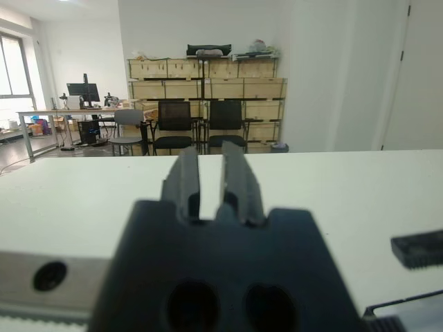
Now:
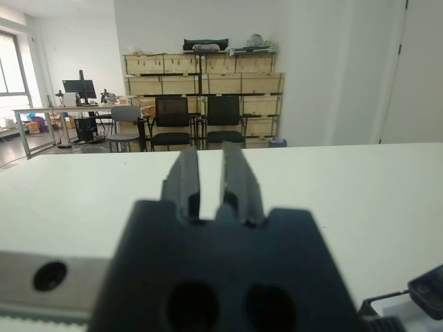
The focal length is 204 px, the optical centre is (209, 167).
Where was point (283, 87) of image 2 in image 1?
[285, 92]
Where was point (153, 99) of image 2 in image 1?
[156, 103]
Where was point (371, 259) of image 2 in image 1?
[374, 267]
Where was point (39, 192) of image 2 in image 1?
[43, 195]
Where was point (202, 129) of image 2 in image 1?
[204, 133]
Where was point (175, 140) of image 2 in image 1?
[177, 143]
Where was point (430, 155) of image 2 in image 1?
[432, 162]
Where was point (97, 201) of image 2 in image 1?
[101, 205]
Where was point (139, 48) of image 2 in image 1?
[143, 52]
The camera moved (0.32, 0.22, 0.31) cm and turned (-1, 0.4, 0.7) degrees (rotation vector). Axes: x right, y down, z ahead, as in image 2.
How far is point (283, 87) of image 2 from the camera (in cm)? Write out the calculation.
In image 1: (285, 92)
Lens distortion: small
Without the rotation = (285, 92) rotated by (1, -0.4, -0.7) degrees = (283, 87)
Shift in x = 283 - 283 = 0 px, too small to triangulate
Depth by eye ≈ 256.2 cm
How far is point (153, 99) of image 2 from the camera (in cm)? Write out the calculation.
In image 1: (156, 103)
Lens distortion: small
Without the rotation = (156, 103) rotated by (1, -0.4, -0.7) degrees = (153, 100)
Shift in y = 100 - 99 = 1 px, too small to triangulate
Depth by eye ≈ 255.2 cm
